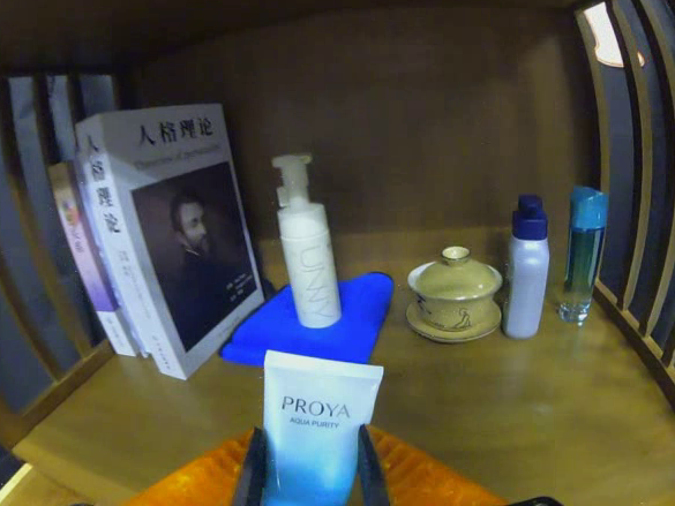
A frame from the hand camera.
depth check: the spot at pixel (519, 31) beyond the tube @ (314, 442)?
Answer: yes
Camera-to-spot at pixel (305, 241) range? Use a full sentence.
Answer: The camera is separated from the spot at pixel (305, 241) by 32.2 centimetres.
Camera distance of the spot at pixel (357, 174)? Use a full sentence.
Answer: The spot at pixel (357, 174) has a depth from the camera of 38.6 centimetres.
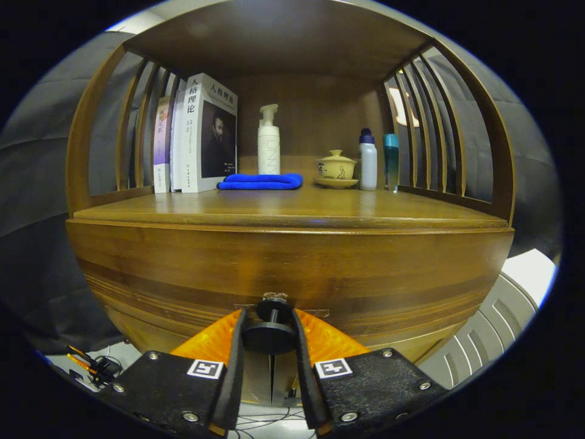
depth check: the round black drawer knob @ (269, 334) beyond the spot at pixel (146, 117)?
Answer: no
Camera-to-spot at pixel (134, 232) range? Use a full sentence.
Answer: The camera is separated from the spot at pixel (134, 232) by 11.5 centimetres.
Camera distance of the spot at pixel (275, 189)? Use a full sentence.
Answer: The spot at pixel (275, 189) has a depth from the camera of 31.6 centimetres.
